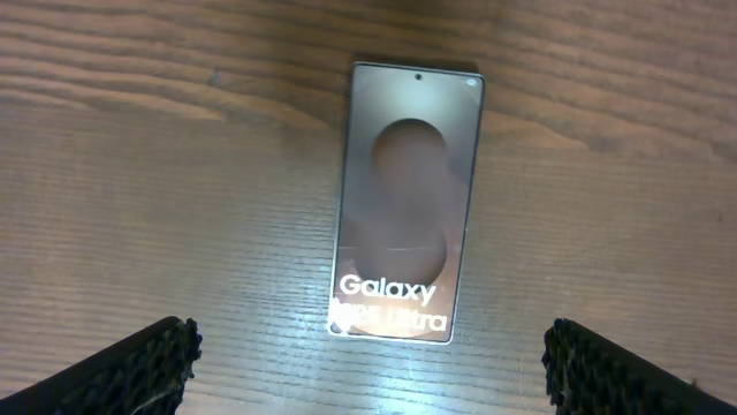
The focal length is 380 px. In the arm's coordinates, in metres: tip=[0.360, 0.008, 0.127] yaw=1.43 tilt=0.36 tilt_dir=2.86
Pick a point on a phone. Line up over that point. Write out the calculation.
Phone: at (416, 104)
Spot straight below the gripper: (359, 243)
Offset right in the image ≈ 0.031 m
Offset up in the image ≈ 0.081 m
Image right, in the arm's axes = (cos(yaw), sin(yaw)) = (cos(1.43), sin(1.43)) = (0.140, 0.990)
Image up, in the arm's axes = (-sin(yaw), cos(yaw)) = (-0.990, 0.140)
Move = offset right × image right + offset up × image up = 0.031 × (0.140, 0.990) + 0.081 × (-0.990, 0.140) = (-0.076, 0.042) m
Target = tip + move = (0.360, 0.008) + (-0.076, 0.042) = (0.284, 0.050) m
Distance to move = √((-0.076)² + 0.042²) = 0.087 m
Already lined up (within 0.02 m)? 0.087 ≥ 0.02, so no
